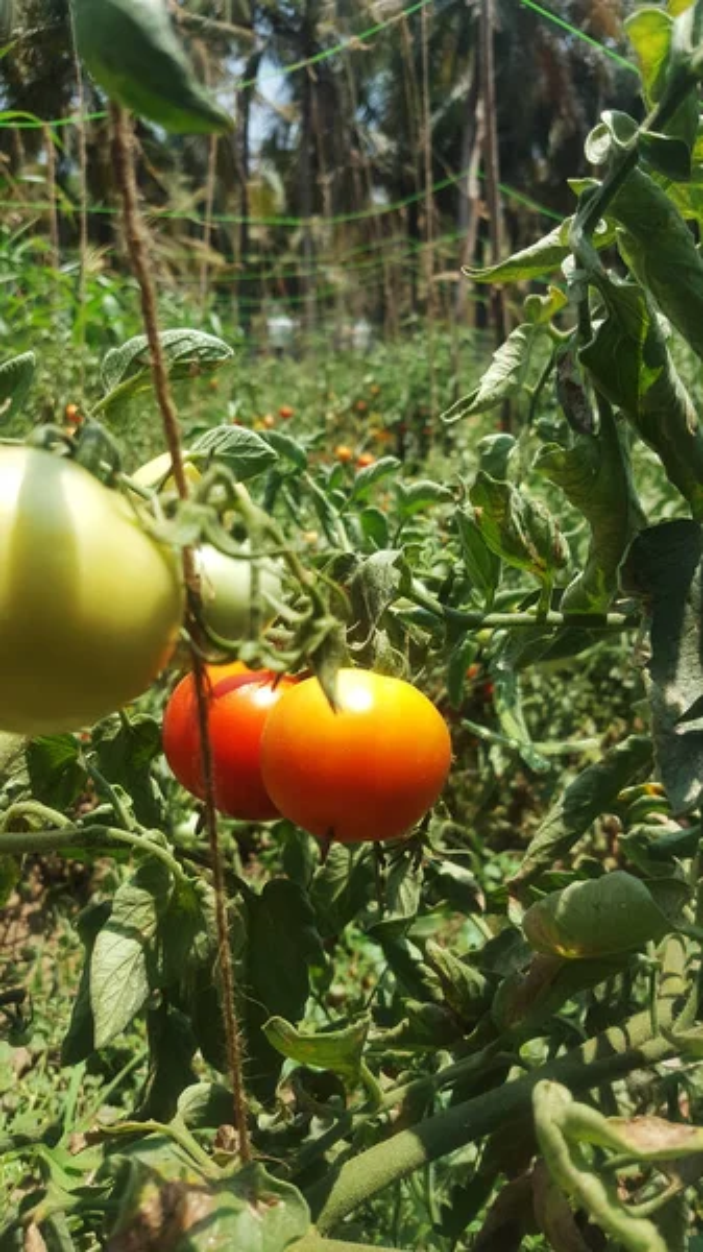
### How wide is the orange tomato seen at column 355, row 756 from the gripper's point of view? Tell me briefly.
About 6.4 cm, judging by the image.

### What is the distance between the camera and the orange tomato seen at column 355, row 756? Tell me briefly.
Somewhere near 61.4 cm.

